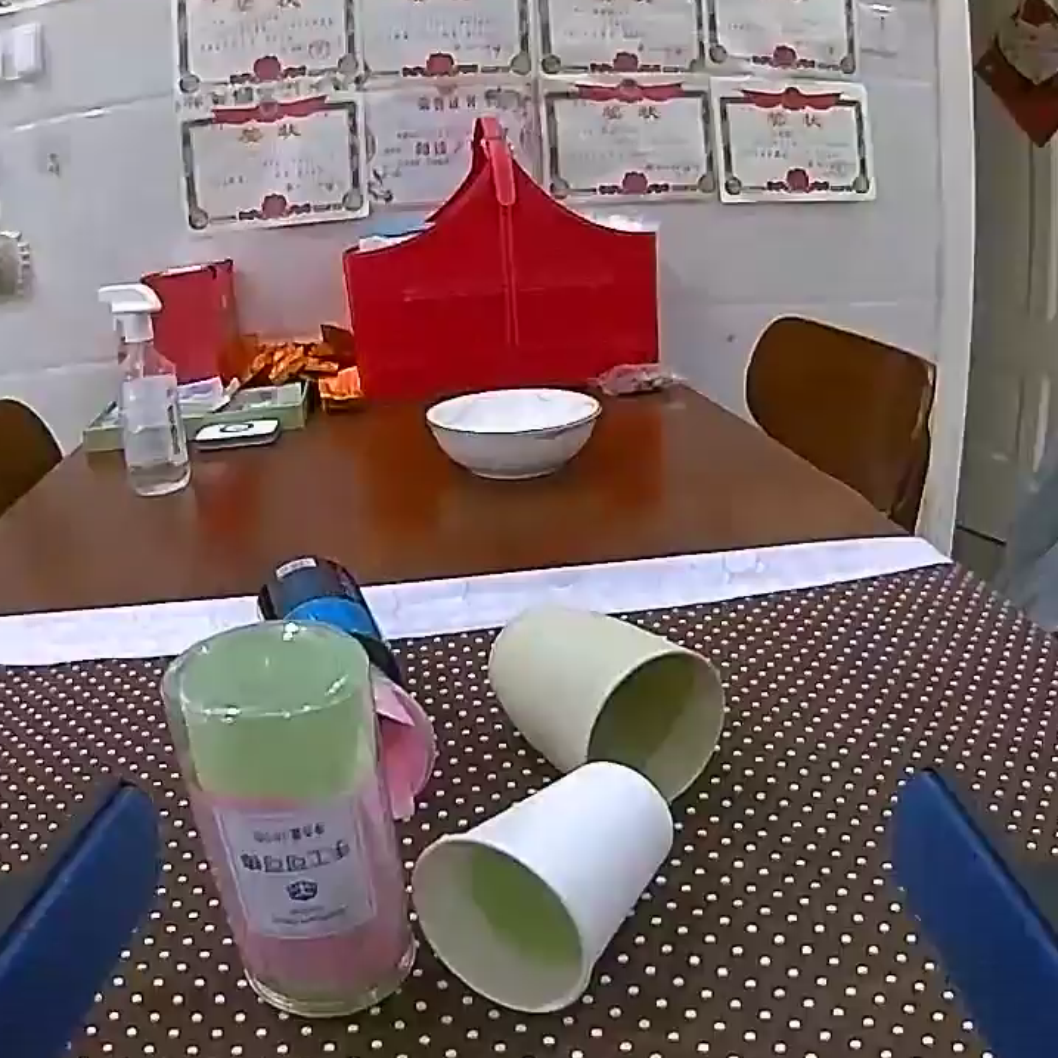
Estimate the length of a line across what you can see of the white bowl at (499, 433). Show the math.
Real size ≈ 14.8 cm
Edges: (435, 439), (593, 430)
Size in pixels = sqrt((593 - 435)^2 + (439 - 430)^2) = 158 px
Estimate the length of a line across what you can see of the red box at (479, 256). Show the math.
Real size ≈ 40.9 cm
Edges: (346, 270), (654, 238)
Size in pixels = sqrt((654 - 346)^2 + (270 - 238)^2) = 310 px
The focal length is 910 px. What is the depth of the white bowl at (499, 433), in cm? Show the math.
Depth = focal length * real size / size in pixels = 910 * 14.8 / 158 = 85.2 cm
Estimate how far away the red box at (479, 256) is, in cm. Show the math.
Depth = focal length * real size / size in pixels = 910 * 40.9 / 310 = 120.1 cm
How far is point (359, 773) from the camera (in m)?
0.275
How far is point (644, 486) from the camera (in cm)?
82.5
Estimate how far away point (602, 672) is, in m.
0.381
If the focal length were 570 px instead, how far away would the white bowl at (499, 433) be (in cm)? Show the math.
Depth = focal length * real size / size in pixels = 570 * 14.8 / 158 = 53.4 cm
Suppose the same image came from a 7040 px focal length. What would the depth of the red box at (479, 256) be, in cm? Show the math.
Depth = focal length * real size / size in pixels = 7040 * 40.9 / 310 = 928.8 cm
